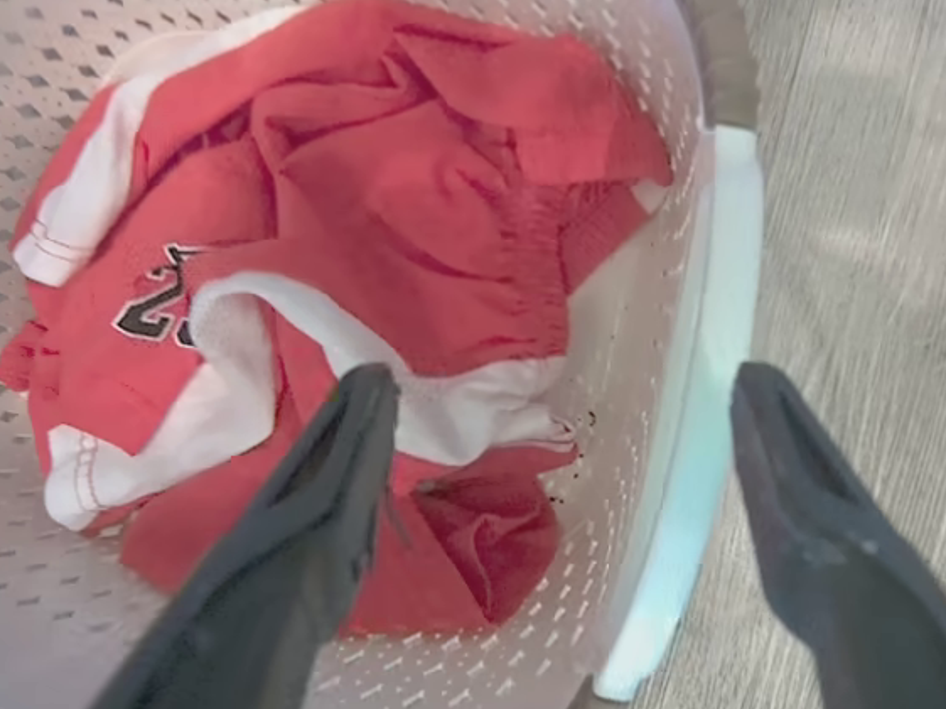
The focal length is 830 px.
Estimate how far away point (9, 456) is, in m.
0.29
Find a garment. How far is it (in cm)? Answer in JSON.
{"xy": [348, 174], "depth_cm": 26.2}
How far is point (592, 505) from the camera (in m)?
0.29
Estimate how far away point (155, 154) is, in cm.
28.7
